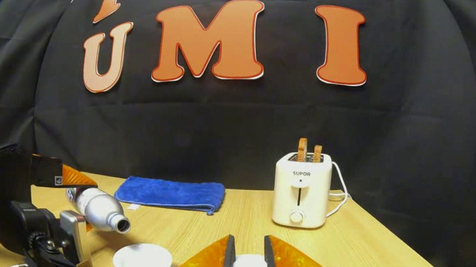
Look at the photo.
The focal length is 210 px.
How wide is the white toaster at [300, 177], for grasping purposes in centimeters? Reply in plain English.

Maybe 11.7 centimeters.

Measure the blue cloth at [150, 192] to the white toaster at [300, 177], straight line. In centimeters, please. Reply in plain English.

About 46.2 centimeters.

